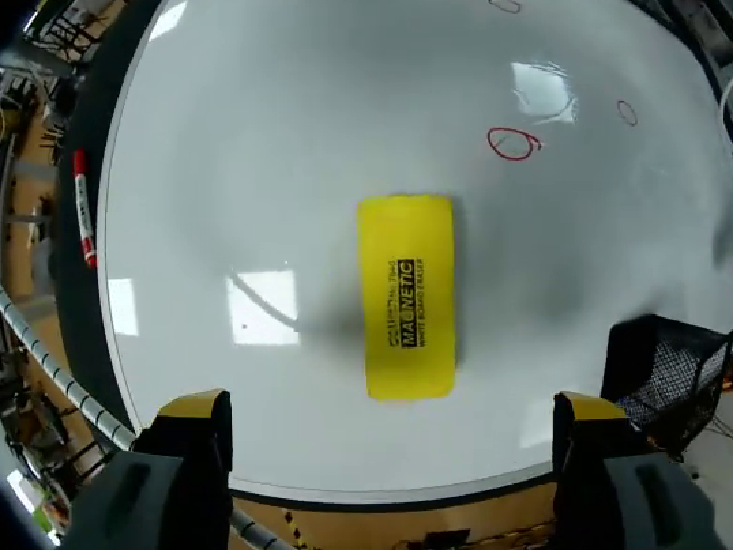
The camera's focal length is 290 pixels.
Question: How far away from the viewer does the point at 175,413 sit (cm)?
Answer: 6.6

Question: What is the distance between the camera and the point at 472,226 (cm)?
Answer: 16.6

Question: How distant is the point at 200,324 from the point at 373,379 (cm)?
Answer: 12.8

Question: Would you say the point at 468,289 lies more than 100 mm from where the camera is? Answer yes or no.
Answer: Yes.

